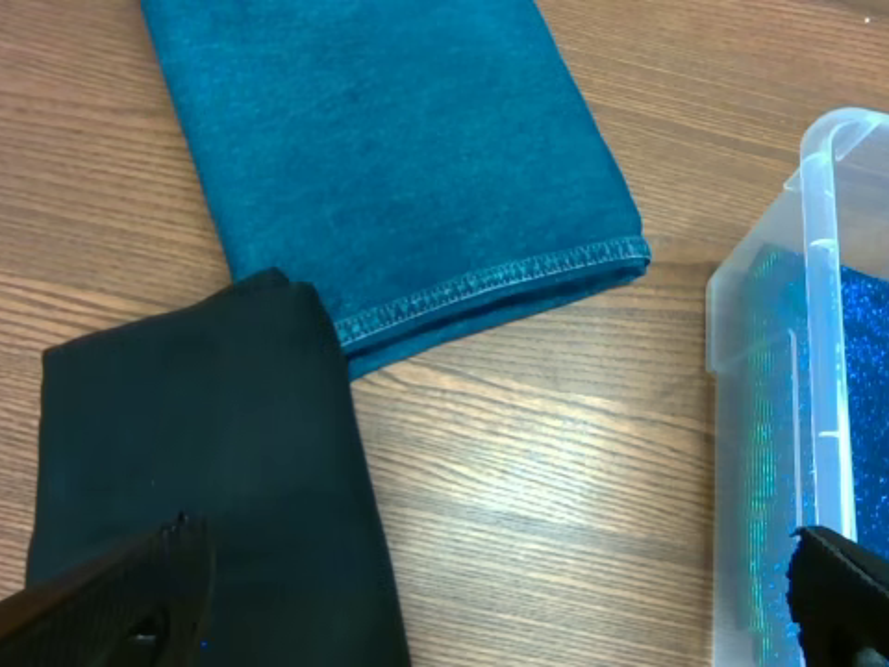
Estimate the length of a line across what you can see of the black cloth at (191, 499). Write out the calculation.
Physical span ≈ 14.2 cm
Endpoints: (33, 535), (366, 461)
Apparent span = √((366 - 33)² + (535 - 461)²) = 341 px
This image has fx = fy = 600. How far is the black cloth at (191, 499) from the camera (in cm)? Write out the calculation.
Distance from the camera = focal length × physical span / apparent span = 600 × 14.2 / 341 = 25.0 cm
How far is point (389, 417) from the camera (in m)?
0.331
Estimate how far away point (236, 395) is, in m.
0.262
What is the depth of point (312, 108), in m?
0.333
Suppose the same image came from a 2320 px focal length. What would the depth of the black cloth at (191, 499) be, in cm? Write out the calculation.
Distance from the camera = focal length × physical span / apparent span = 2320 × 14.2 / 341 = 96.6 cm
